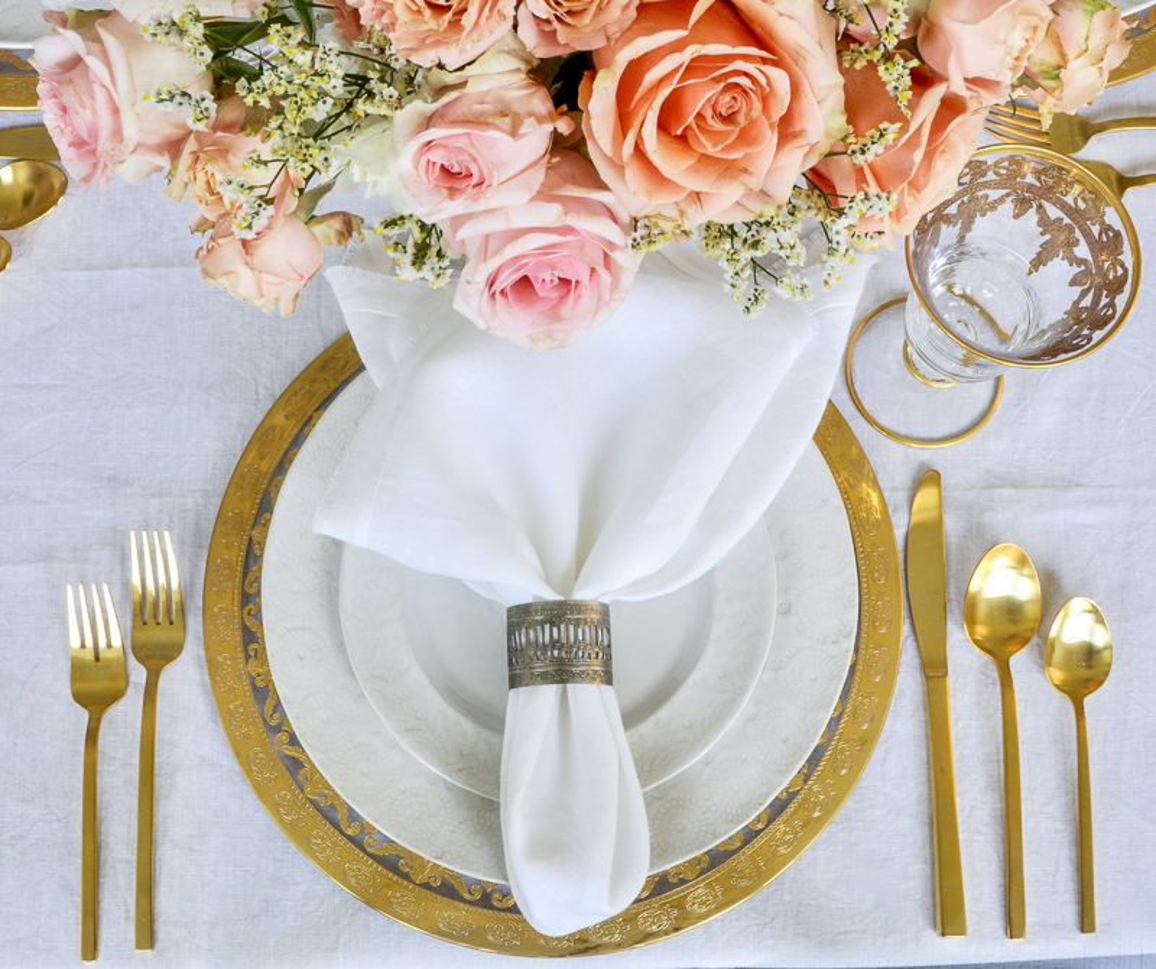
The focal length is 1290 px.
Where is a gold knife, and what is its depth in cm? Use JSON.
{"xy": [938, 687], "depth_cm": 62.4}
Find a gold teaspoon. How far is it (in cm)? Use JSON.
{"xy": [1002, 641], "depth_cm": 63.0}
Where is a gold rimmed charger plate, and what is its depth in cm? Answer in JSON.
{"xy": [458, 891], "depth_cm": 59.3}
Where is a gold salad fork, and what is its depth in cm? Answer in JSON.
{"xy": [155, 658], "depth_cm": 61.3}
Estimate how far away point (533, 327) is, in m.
0.44
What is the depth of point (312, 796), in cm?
59.8
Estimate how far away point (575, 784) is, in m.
0.55
